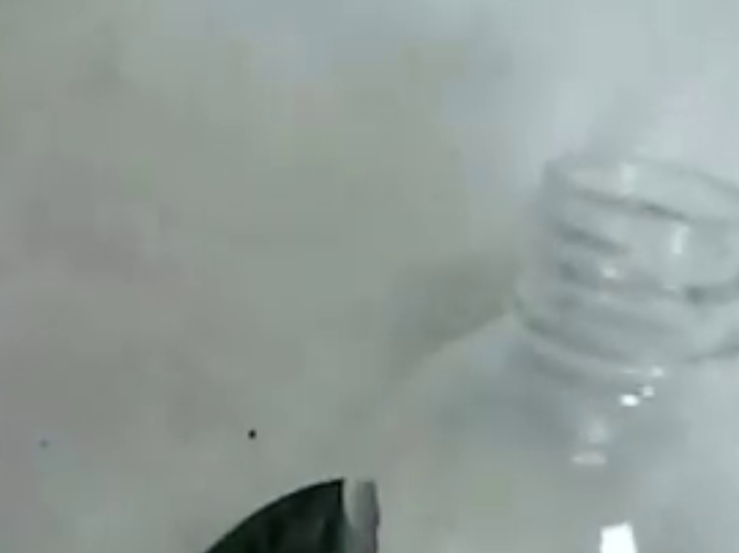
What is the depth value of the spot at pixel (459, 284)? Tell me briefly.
Estimated at 14.1 centimeters.
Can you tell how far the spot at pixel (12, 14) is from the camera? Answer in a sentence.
The camera is 14.4 centimeters from the spot at pixel (12, 14).
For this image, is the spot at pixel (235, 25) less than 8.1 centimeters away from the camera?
No.
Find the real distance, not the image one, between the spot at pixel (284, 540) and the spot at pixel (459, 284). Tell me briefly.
Looks like 3.7 centimeters.
